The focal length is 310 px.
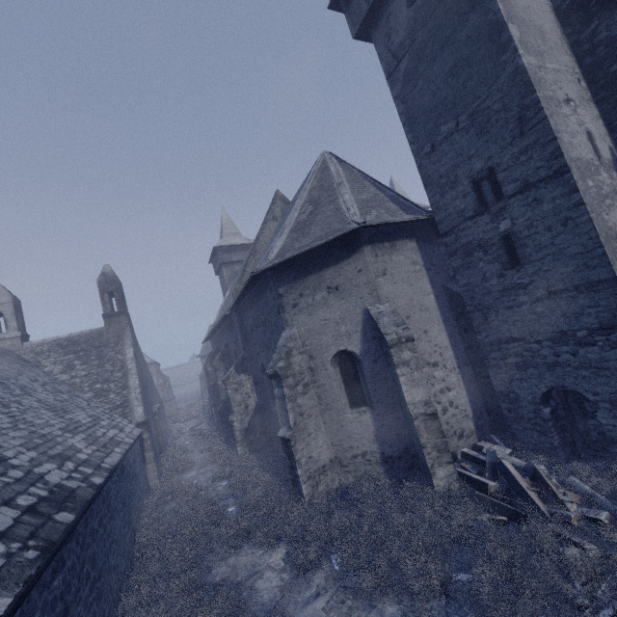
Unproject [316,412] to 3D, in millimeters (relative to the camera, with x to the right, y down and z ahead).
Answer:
(257, 3252, 9680)

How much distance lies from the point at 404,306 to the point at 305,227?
418cm

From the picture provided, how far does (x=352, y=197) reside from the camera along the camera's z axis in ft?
33.2

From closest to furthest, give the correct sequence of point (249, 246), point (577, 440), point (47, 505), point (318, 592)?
point (47, 505), point (318, 592), point (577, 440), point (249, 246)

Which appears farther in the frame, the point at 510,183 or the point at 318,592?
the point at 510,183

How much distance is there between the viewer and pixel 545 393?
7684 millimetres

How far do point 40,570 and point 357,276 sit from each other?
829cm

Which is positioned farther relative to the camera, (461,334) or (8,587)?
(461,334)

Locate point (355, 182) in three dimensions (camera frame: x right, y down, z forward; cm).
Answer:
(166, -445, 1092)

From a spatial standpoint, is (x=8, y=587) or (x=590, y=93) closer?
(x=8, y=587)

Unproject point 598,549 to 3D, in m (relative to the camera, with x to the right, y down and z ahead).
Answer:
(4.46, 3.72, 4.75)

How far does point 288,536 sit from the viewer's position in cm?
725

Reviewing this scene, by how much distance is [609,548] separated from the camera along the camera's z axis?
4734 mm

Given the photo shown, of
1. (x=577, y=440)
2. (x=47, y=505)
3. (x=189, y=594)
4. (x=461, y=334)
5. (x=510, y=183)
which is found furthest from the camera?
(x=461, y=334)

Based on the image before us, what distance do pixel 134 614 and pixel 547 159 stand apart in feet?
41.4

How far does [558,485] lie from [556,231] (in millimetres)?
5162

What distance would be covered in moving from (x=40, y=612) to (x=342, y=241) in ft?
30.0

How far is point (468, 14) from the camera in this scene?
7.28 meters

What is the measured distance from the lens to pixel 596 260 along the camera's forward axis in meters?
6.13

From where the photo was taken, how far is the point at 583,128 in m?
6.84

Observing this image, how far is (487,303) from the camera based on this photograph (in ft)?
27.5

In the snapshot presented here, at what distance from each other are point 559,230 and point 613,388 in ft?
11.2

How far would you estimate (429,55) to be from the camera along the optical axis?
836cm
